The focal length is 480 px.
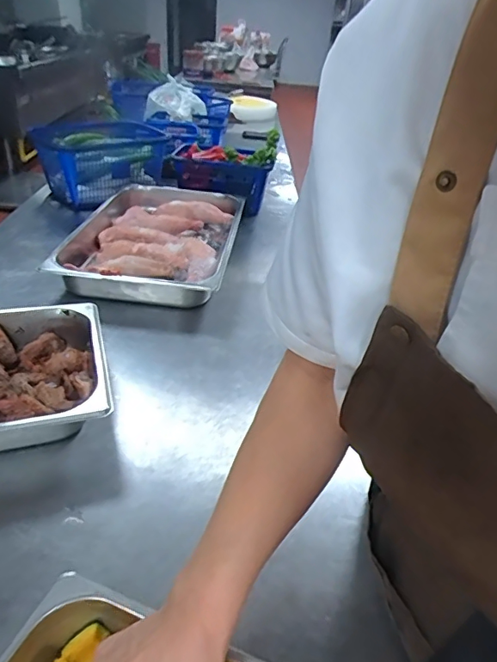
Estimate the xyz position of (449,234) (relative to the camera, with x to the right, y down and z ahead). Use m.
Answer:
(0.094, -0.046, 0.228)

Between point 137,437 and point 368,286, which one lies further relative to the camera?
point 137,437

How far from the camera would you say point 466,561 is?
242 millimetres

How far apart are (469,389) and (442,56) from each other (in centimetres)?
15.3

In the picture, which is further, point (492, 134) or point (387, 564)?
point (387, 564)

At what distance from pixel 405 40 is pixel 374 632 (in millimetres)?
477

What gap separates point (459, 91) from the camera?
0.22 meters

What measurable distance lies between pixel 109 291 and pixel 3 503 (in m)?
0.43

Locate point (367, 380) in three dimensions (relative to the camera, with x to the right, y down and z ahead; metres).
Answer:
(0.067, 0.028, 0.274)

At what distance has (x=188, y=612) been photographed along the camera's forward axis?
32.4 cm

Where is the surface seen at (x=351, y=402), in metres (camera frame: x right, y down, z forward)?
(0.063, 0.044, 0.296)

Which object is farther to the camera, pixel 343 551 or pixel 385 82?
pixel 343 551

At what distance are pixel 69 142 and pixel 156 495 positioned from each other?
0.97 metres

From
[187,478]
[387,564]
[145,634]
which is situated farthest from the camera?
[187,478]

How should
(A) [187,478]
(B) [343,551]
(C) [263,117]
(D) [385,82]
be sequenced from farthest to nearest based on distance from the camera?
(C) [263,117] → (A) [187,478] → (B) [343,551] → (D) [385,82]

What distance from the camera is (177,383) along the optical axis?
0.72 meters

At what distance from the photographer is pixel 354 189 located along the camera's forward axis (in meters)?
0.25

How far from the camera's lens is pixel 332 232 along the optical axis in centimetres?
25.9

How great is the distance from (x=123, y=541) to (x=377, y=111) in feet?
1.49

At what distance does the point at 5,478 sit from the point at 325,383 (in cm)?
40.4

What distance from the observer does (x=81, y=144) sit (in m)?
1.19

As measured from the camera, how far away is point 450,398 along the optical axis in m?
0.21

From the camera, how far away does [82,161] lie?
1.18m
